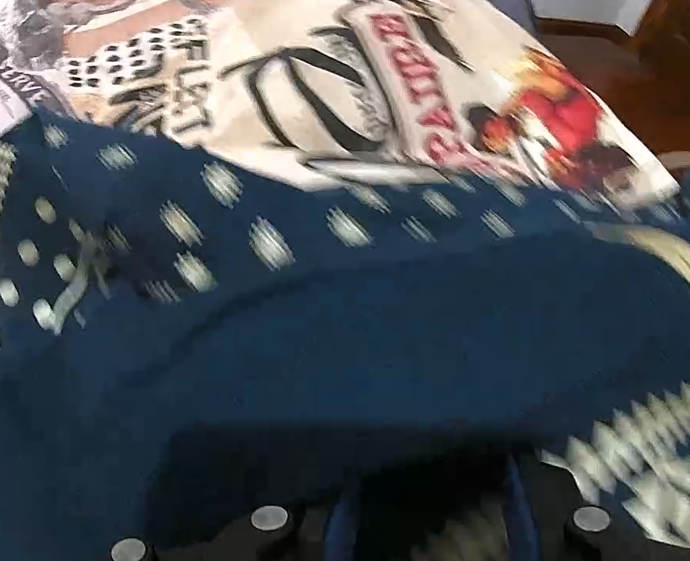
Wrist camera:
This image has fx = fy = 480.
What's the camera depth reading for the printed newspaper-style sheet seen at x=291, y=40 in inches? Just the number.
11.3
How far do you reckon the point at x=529, y=51 is from the printed newspaper-style sheet seen at x=291, y=40 in inches? Just the number.
9.1
Which is closest to the camera between the point at x=480, y=56 and the point at x=609, y=8?
point at x=480, y=56
